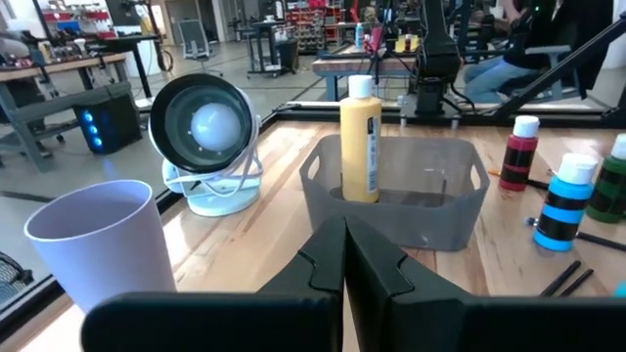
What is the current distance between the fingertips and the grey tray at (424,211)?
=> 23 centimetres.
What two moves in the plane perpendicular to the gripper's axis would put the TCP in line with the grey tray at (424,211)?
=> 10 centimetres right / 8 centimetres down.
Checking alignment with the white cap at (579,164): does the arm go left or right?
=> Right.
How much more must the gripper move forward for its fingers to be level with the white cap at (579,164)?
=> 18 centimetres.
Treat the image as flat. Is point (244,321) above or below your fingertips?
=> Below.
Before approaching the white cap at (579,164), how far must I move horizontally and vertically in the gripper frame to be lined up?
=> 24 centimetres right / 3 centimetres down.
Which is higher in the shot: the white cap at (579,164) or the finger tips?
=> The white cap at (579,164).
